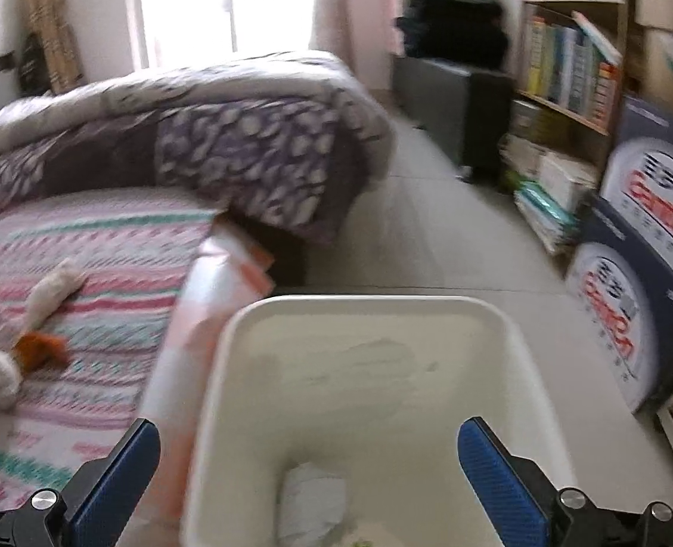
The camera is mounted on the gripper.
From where the picture was taken, the point at x=275, y=250 is about 65.8 centimetres away.
Measured from the camera, the point at x=52, y=178 is 51.6 centimetres away.
The nearer to the camera, of the point at x=242, y=393 and the point at x=412, y=145, is the point at x=242, y=393.
The point at x=350, y=232 sits 90.1 centimetres from the camera.
The point at x=275, y=358 is at a depth of 30.6 centimetres.
